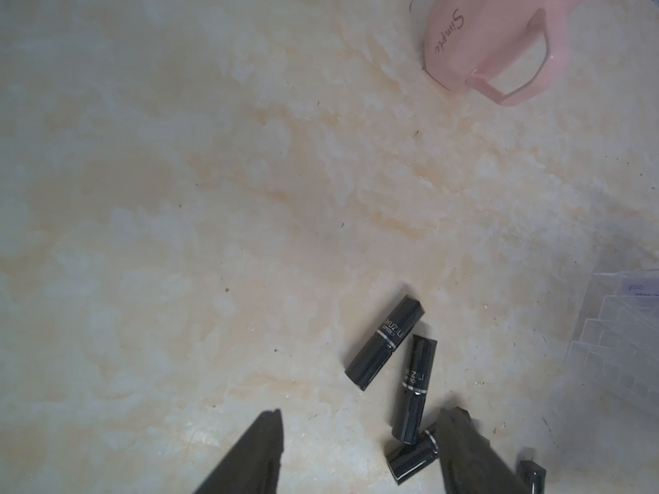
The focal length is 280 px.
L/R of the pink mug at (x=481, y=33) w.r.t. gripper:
right
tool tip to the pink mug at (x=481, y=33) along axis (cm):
15.8
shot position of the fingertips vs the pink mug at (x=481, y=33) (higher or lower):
lower
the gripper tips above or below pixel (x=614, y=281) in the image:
below
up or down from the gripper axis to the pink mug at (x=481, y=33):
up
